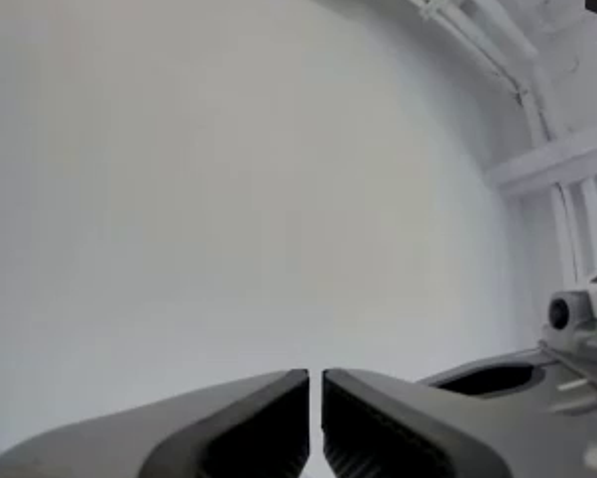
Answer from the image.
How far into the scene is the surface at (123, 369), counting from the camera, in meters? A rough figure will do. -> 0.64 meters
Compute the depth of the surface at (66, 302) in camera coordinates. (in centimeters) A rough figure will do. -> 61 centimeters
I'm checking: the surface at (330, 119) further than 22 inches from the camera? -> yes
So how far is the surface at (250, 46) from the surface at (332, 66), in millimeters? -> 367 millimeters
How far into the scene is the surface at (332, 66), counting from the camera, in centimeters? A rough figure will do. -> 115 centimeters
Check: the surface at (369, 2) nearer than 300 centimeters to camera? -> yes
